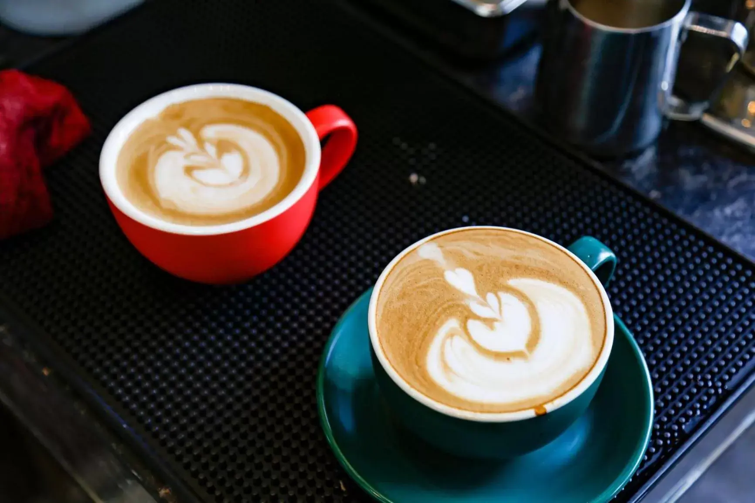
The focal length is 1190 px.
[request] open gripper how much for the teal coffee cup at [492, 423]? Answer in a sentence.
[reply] It measures about 0.109 metres.
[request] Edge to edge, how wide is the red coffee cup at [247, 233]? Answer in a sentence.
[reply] My estimate is 0.097 metres.
